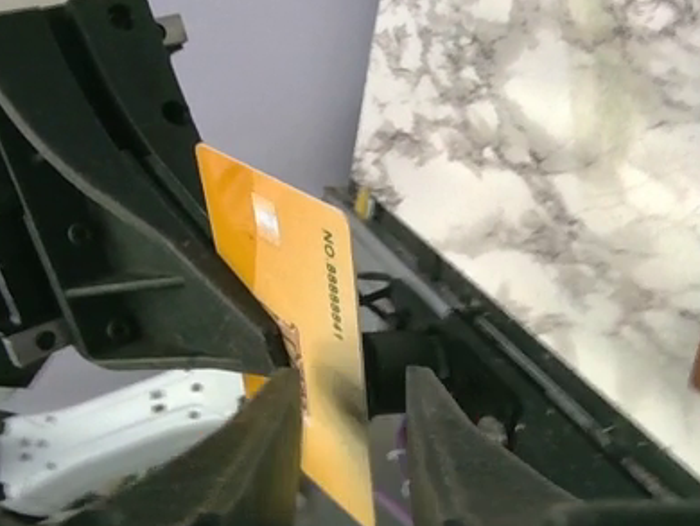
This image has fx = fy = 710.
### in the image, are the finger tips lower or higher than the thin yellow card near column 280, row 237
lower

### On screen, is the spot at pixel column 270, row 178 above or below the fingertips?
above

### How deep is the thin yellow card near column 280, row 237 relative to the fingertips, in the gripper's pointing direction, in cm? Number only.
1.8

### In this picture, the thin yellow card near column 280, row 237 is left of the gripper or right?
left

